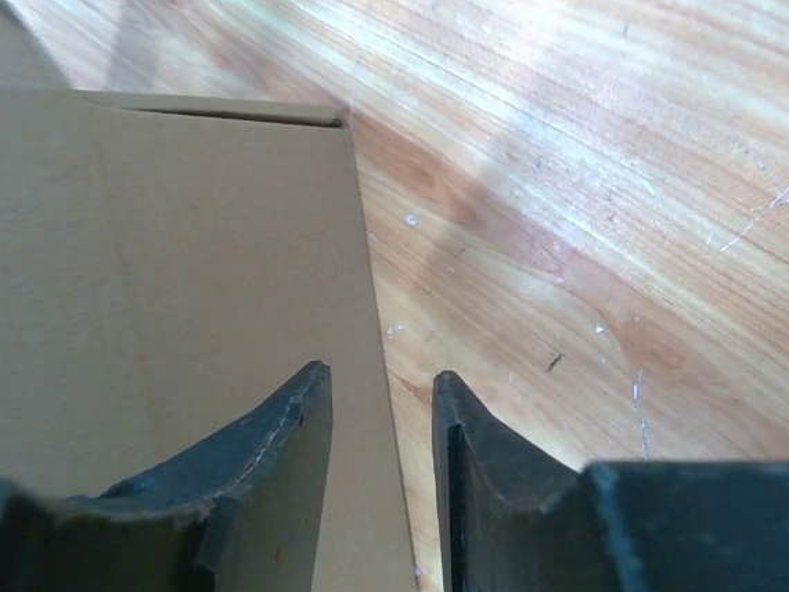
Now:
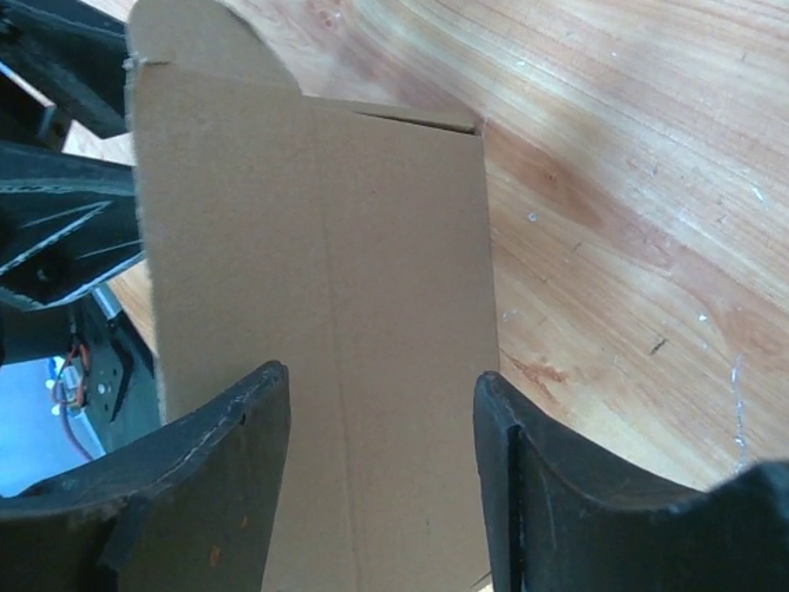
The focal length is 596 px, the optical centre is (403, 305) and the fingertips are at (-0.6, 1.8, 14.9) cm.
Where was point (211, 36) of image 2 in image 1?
out of view
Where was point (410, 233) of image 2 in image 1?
[259, 251]
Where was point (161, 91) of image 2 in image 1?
out of view
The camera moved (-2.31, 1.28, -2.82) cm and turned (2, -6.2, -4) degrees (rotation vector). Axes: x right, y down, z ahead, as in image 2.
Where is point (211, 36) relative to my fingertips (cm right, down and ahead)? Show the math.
Match in image 1: out of view, so can't triangulate
Estimated depth ≈ 14.8 cm
Right of the camera = (x − centre x) × depth / focal length = (211 − 403) × 14.8 / 596 = -4.8 cm
Down from the camera = (y − centre y) × depth / focal length = (36 − 305) × 14.8 / 596 = -6.7 cm
From the fingertips = (right, down, depth) − fingertips = (-4.8, -6.7, 14.8) − (-0.6, 1.8, 14.9) = (-4.2, -8.5, -0.1) cm
Would closing now pinch that exact spot? no
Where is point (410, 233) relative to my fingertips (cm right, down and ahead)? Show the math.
Match in image 1: (259, 251)
Lens distortion: small
Without the rotation = (259, 251) rotated by (-2, 6.2, 4) degrees = (329, 265)
Shift in x = 329 − 410 = -81 px
Pixels from centre = 329 − 403 = -74 px
Depth = (focal length × move right − pixels from centre × move ahead) / shift = (596 × (-2.31) − (-74) × (-2.82)) / (-81) = (-1376.76 − 208.68) / (-81) = -1585.44 / (-81) = 19.6 cm
Right of the camera = (x − centre x) × depth / focal length = (410 − 403) × 19.6 / 596 = 0.2 cm
Down from the camera = (y − centre y) × depth / focal length = (233 − 305) × 19.6 / 596 = -2.4 cm
From the fingertips = (right, down, depth) − fingertips = (0.2, -2.4, 19.6) − (-0.6, 1.8, 14.9) = (0.8, -4.2, 4.7) cm
Would closing now pinch that exact spot? no
